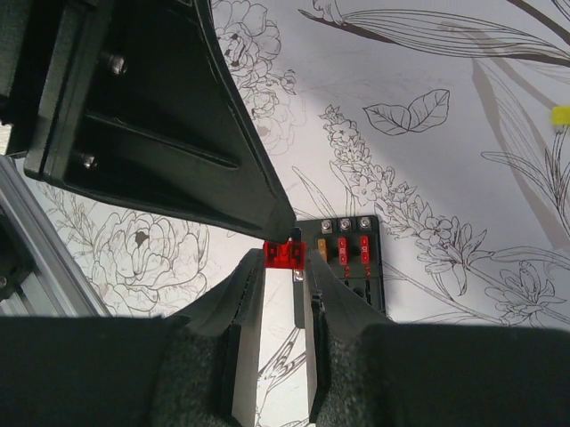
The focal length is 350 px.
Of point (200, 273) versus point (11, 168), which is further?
point (11, 168)

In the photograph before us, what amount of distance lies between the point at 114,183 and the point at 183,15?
57 millimetres

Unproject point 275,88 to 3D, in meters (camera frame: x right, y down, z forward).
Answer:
(-0.011, -0.115, 0.317)

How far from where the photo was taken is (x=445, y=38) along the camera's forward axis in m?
0.28

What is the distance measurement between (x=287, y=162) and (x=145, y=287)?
0.581 ft

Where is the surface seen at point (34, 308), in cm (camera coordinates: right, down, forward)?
(-26.8, 9.8, 36.5)

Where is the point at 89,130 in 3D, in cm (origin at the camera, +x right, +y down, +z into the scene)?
(-6.0, -2.6, 10.5)

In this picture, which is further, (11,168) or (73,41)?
(11,168)

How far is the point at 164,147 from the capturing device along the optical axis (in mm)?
118

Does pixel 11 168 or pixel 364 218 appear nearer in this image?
pixel 364 218

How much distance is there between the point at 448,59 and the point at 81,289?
39.8 centimetres

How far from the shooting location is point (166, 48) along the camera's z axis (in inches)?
4.25

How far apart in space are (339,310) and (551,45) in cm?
29.0

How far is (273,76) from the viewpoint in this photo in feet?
1.05

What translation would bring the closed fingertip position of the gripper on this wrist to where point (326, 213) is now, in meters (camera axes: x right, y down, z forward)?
(0.037, -0.019, 0.138)

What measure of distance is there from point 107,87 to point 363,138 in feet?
0.71

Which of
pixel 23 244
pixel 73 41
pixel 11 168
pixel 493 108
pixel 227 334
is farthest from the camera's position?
pixel 11 168

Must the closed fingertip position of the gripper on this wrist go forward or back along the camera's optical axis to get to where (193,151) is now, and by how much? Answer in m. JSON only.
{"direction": "back", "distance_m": 0.029}

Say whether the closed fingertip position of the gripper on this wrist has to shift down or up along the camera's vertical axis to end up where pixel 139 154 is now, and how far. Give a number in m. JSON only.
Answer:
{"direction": "up", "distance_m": 0.039}

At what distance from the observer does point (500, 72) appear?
0.862 feet

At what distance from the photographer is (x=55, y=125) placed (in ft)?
0.32

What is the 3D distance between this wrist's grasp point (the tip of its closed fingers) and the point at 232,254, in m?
0.16

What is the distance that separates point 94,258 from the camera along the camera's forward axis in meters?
0.35

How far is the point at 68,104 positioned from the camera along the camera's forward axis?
97mm

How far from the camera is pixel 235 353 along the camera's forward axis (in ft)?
0.21

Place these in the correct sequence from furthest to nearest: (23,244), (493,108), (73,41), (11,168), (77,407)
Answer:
(11,168) > (23,244) > (493,108) > (73,41) > (77,407)
